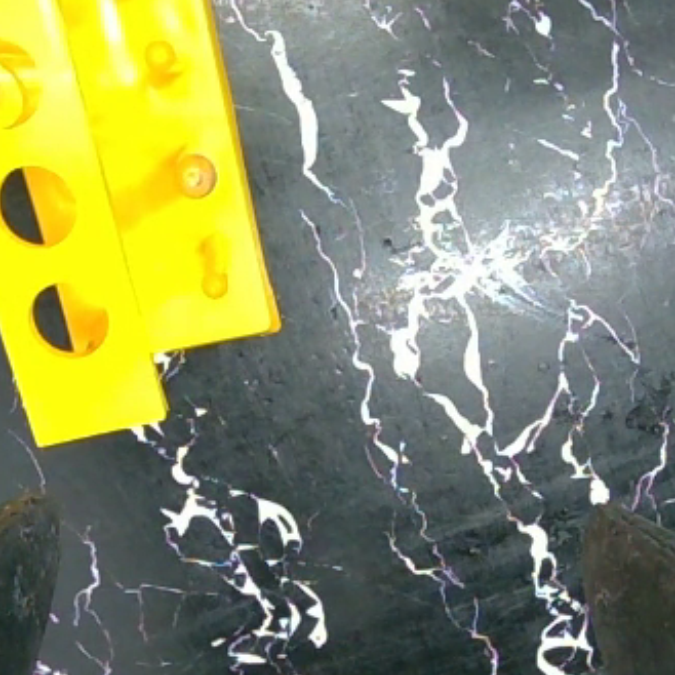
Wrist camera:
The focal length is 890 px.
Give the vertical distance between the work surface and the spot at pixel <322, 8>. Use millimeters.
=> 0 mm
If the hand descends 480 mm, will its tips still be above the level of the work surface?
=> nope
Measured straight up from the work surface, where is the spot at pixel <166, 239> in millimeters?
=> 16 mm
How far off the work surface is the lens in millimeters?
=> 338 mm
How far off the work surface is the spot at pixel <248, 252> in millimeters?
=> 15 mm
